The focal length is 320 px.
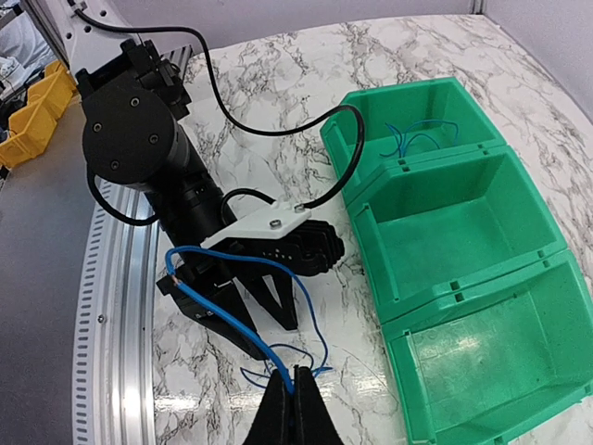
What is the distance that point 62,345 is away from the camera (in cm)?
32.6

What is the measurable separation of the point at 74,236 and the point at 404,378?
0.473 meters

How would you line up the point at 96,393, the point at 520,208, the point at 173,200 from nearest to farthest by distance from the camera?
the point at 173,200
the point at 520,208
the point at 96,393

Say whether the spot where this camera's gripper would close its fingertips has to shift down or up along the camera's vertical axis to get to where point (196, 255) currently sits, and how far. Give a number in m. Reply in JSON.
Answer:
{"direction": "up", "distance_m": 0.027}

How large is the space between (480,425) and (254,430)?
9.26 inches

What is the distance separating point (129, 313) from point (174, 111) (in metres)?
0.238

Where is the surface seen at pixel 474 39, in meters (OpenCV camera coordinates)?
(0.380, -0.368, 0.504)

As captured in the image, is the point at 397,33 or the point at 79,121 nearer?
the point at 397,33

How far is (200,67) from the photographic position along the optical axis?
58.4 centimetres

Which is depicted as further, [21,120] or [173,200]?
[21,120]

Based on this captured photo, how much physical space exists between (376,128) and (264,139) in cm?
15.4

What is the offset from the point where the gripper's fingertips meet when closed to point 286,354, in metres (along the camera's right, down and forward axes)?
(-0.003, 0.075, 0.191)

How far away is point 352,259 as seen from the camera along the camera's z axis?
0.323 meters

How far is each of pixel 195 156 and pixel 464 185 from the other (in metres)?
0.264

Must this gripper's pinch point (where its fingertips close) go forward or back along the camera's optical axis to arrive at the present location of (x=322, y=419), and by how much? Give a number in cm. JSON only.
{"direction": "back", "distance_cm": 2.9}

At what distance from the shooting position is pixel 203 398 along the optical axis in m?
0.272

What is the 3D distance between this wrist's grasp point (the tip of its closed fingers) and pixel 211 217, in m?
0.162

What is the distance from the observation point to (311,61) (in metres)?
0.520

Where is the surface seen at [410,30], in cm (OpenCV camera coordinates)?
(24.9, -38.7, 54.1)

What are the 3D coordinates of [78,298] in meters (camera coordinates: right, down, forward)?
(-0.283, 0.106, 0.358)

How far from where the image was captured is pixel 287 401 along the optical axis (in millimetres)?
76

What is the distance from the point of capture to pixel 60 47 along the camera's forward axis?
0.552m

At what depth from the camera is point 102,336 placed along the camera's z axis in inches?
12.76

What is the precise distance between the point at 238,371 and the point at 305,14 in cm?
71.0

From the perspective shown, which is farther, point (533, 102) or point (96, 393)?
point (533, 102)

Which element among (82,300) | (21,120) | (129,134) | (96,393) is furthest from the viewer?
(21,120)

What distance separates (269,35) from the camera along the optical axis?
666 millimetres
